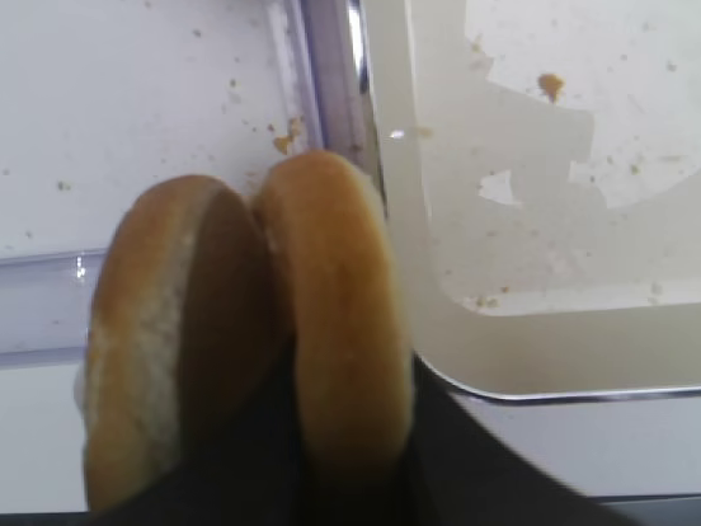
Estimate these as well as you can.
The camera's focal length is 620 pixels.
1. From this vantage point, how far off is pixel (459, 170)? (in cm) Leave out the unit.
15.5
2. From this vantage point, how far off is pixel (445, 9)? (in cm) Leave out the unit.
13.9
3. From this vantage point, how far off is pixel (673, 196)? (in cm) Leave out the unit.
15.4
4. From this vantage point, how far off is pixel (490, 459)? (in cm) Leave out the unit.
7.4
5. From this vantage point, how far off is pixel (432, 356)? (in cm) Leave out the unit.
15.6
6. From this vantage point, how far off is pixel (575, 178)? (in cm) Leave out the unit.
15.4
